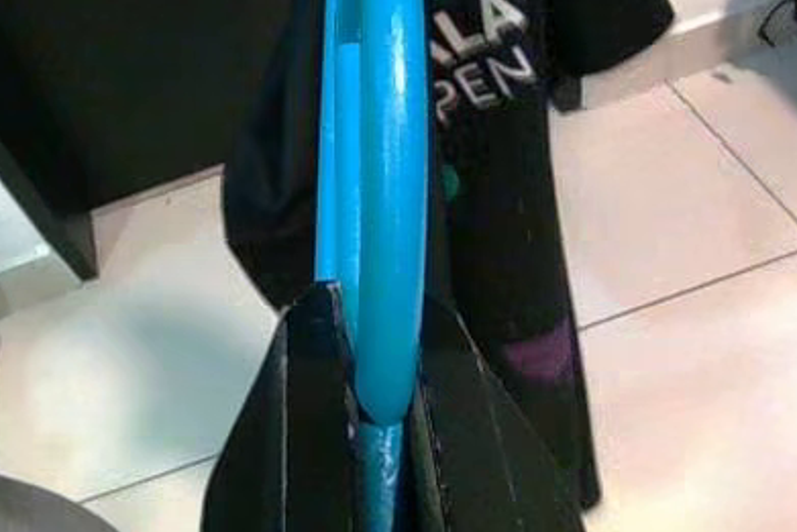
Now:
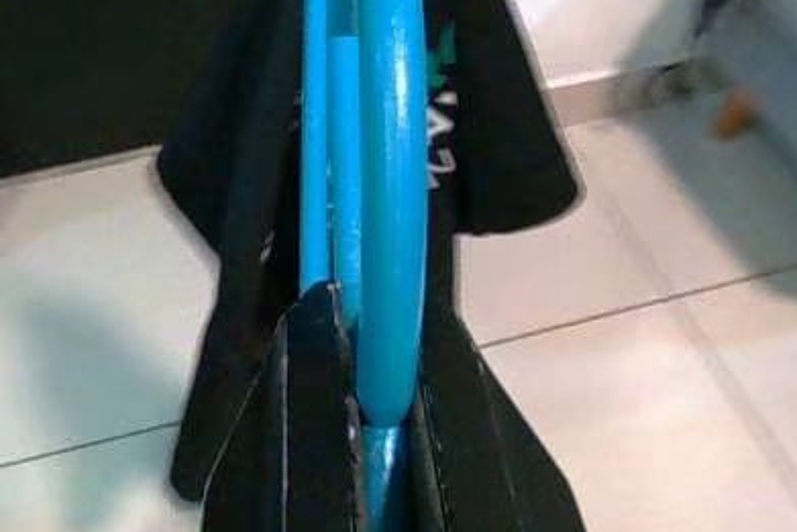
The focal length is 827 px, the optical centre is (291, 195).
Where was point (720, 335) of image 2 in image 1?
out of view
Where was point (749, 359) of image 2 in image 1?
out of view
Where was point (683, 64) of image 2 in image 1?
out of view
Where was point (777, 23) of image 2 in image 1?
out of view
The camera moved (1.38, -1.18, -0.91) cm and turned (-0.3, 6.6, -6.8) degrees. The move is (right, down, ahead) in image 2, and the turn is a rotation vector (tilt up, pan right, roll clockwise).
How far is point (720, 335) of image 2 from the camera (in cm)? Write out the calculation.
Match in image 1: out of view, so can't triangulate
Estimated depth: about 101.6 cm
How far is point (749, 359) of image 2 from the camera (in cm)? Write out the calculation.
Match in image 1: out of view, so can't triangulate
Estimated depth: about 99.1 cm
